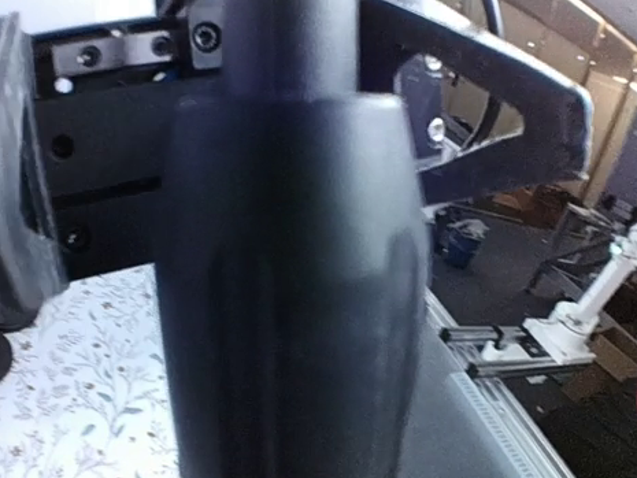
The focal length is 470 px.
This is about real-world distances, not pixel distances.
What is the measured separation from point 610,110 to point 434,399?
4452 mm

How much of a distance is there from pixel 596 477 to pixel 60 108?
107.6 cm

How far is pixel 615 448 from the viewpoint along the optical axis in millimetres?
792

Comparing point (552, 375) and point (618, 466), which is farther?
point (552, 375)

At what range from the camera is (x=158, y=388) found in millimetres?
584

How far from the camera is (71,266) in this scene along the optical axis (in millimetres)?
110

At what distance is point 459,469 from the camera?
620 mm

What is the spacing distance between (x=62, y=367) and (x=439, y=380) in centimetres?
62.3

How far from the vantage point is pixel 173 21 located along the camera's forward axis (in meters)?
0.116

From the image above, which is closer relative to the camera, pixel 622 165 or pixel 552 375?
pixel 552 375

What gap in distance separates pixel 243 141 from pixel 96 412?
57.6 cm

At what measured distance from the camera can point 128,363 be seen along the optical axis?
60.2 centimetres

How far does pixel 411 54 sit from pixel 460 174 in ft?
0.120

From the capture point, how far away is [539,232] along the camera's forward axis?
14.998ft

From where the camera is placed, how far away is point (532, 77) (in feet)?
0.231

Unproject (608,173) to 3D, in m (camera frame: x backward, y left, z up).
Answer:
(-3.542, -2.552, 0.558)

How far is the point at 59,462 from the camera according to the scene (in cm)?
42.5

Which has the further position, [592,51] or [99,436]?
[592,51]

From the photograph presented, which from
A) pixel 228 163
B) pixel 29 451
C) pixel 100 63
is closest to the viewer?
pixel 228 163

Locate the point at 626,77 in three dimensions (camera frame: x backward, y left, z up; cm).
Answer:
(-389.7, -318.5, 162.0)

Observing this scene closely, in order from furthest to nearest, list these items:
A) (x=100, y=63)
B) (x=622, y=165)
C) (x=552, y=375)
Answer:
(x=622, y=165)
(x=552, y=375)
(x=100, y=63)

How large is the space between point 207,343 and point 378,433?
2.6 cm

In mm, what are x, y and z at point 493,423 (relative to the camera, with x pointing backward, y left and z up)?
(-734, -307, -320)
